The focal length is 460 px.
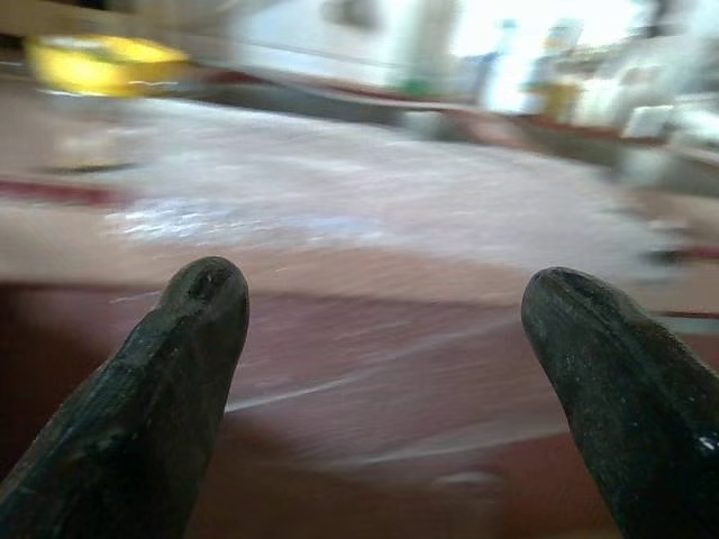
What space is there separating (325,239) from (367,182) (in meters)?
0.065

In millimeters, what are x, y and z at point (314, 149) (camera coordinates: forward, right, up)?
(397, -43, 101)

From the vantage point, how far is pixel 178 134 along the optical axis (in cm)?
36.7

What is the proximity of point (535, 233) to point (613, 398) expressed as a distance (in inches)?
13.38

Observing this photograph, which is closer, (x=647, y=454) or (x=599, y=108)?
(x=647, y=454)

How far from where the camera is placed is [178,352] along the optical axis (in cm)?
6.6

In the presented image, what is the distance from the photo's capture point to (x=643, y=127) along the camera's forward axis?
0.925m

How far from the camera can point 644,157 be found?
0.912 meters

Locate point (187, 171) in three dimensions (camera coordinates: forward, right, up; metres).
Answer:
(0.338, -0.132, 0.071)

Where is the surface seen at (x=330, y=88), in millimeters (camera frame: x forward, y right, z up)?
(789, -56, 310)

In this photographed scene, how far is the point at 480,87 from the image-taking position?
0.828 m

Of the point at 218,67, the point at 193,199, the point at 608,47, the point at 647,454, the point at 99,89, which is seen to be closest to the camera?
the point at 647,454

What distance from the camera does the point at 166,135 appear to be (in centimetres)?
36.1

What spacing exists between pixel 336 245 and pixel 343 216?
0.023 meters

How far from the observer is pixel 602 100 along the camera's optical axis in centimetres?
88.8

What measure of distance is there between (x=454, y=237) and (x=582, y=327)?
0.958ft

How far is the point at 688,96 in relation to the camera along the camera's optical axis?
0.886m

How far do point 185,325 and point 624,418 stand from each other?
0.069 meters

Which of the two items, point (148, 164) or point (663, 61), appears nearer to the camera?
point (148, 164)

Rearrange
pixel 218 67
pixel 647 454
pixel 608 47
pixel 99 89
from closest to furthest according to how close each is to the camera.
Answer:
pixel 647 454 < pixel 99 89 < pixel 218 67 < pixel 608 47

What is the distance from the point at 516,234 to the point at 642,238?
129 mm

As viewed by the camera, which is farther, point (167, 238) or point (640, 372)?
point (167, 238)

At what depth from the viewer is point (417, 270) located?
1.230ft
